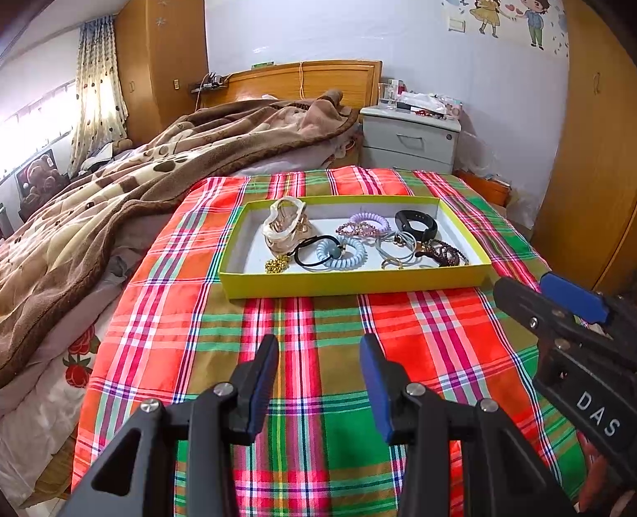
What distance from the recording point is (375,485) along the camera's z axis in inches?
4.39

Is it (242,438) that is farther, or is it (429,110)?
(429,110)

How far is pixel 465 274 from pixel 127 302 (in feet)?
1.244

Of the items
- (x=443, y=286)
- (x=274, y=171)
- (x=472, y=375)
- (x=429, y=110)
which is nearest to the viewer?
(x=472, y=375)

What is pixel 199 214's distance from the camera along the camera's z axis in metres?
0.377

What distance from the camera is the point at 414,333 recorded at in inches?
8.10

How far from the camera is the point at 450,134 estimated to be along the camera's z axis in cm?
79.1

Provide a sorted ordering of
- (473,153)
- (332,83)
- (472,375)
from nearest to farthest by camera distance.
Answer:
(472,375) < (473,153) < (332,83)

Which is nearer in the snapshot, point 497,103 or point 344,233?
point 344,233

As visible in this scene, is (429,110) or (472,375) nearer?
(472,375)

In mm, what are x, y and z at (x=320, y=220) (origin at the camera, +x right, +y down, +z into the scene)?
(3, -52, 350)

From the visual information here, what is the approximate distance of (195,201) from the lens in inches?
16.89

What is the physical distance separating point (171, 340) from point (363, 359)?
187mm

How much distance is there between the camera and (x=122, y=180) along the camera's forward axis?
0.664m

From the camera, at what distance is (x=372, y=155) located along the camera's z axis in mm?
997

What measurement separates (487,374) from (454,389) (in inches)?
1.50

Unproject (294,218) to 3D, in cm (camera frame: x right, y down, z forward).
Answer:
(-2.9, -5.0, 30.9)

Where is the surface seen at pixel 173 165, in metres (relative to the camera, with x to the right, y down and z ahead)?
(-0.495, -0.326, 0.730)

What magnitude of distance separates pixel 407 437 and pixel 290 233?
232 millimetres

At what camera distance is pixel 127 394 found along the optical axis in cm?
15.1

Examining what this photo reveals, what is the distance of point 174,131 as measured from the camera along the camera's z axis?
1.099 m

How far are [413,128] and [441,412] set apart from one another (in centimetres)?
101.9

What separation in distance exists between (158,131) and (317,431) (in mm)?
2200
